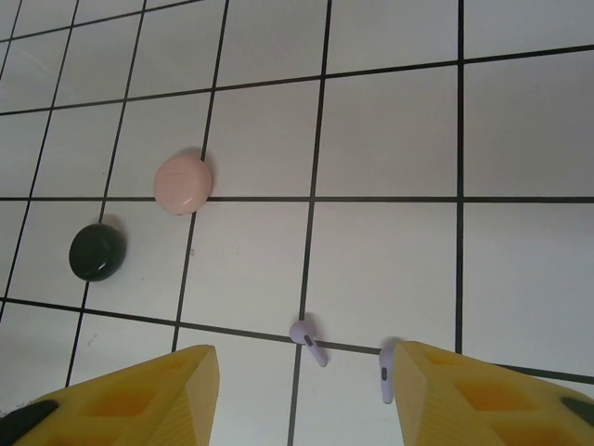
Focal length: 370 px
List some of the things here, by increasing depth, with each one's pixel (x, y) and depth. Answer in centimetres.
purple wireless earbud: [301, 333]; 24.1 cm
pink round case: [183, 183]; 28.7 cm

